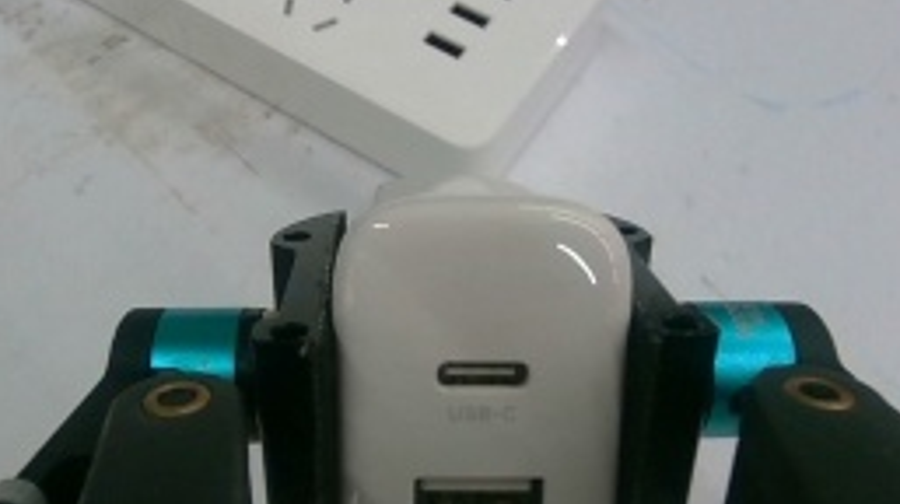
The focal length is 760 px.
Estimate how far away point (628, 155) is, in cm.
24.0
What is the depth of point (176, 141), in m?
0.244
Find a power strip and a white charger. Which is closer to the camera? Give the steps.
Power strip: pixel (393, 12), depth ~ 22.5 cm
White charger: pixel (481, 267), depth ~ 9.1 cm
Depths: 9.1 < 22.5
Answer: white charger
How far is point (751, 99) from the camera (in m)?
0.248
